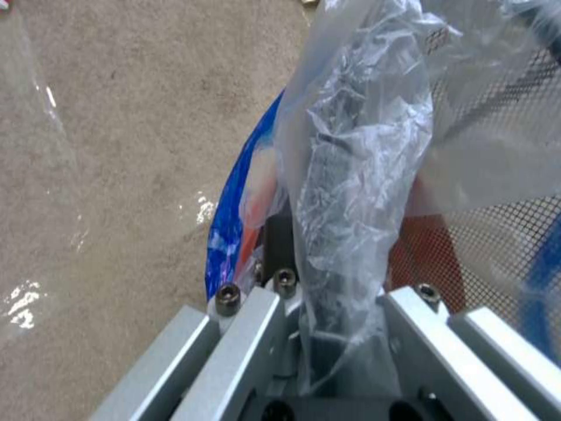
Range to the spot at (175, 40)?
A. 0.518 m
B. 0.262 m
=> A
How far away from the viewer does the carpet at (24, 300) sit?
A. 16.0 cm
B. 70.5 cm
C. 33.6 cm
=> C
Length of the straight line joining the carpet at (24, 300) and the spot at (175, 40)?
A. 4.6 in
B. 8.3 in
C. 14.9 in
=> C
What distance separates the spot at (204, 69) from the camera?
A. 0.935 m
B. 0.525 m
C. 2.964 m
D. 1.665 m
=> B
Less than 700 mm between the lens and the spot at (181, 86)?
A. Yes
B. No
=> A
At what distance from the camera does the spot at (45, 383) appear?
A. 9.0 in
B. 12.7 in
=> B
